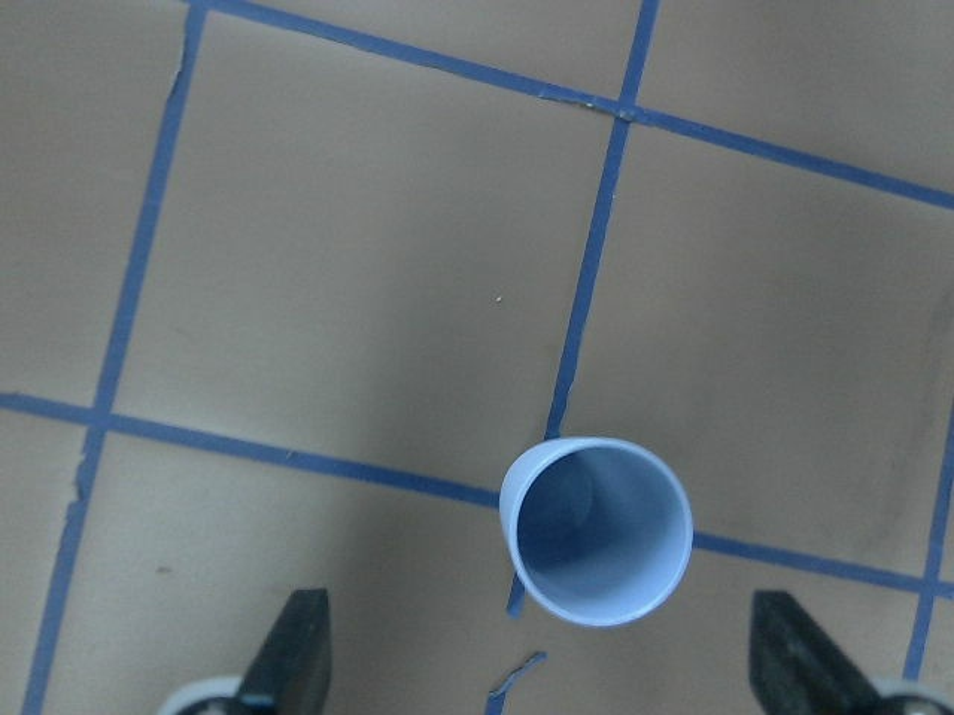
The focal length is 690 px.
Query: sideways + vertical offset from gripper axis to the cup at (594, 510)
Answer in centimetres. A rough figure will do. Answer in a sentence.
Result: In the gripper's own frame, pointing the fingers straight at the cup at (594, 510) calls for a shift of 5 centimeters to the right and 5 centimeters down.
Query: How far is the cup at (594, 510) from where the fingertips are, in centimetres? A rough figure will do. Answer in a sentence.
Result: The gap from the gripper tips to the cup at (594, 510) is around 24 centimeters.
